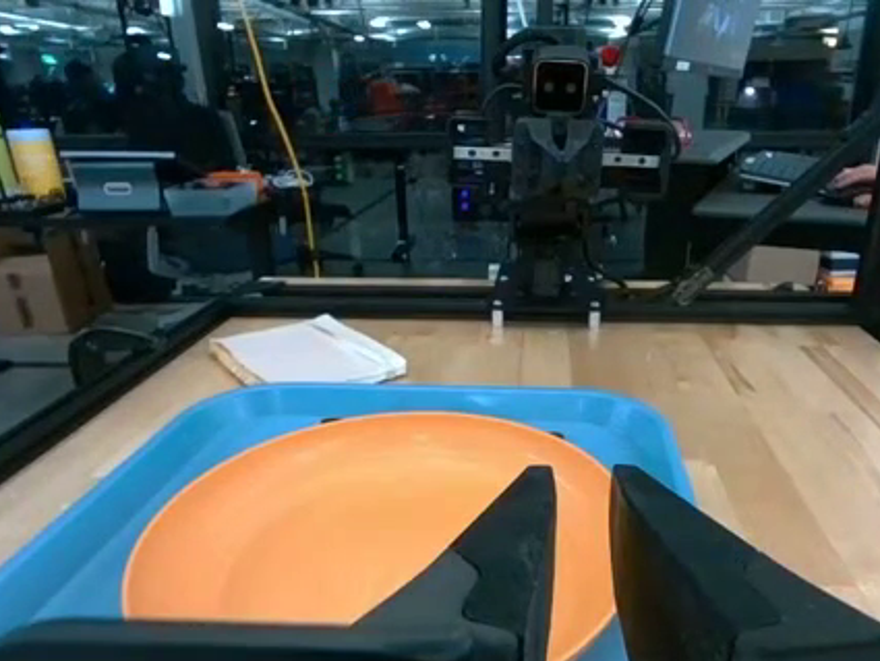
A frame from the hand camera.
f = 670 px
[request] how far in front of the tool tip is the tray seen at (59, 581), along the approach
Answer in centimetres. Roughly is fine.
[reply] About 19 centimetres along the axis.
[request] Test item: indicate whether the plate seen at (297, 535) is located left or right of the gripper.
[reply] The answer is left.
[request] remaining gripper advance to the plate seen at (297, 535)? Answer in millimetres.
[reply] Approximately 236 millimetres.
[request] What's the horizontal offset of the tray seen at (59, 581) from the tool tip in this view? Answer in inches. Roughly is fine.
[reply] Should be 10 inches left.
